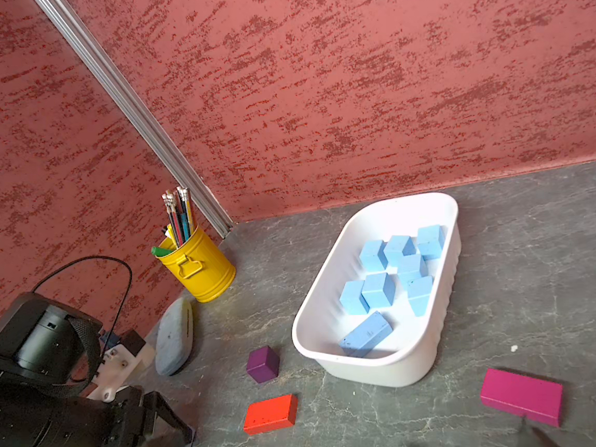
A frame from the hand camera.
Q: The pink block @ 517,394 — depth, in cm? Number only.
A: 29.5
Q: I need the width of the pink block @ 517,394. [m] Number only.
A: 0.031
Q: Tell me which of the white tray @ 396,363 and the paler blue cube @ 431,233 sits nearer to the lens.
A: white tray
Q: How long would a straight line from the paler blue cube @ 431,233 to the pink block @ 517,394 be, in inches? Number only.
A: 8.6
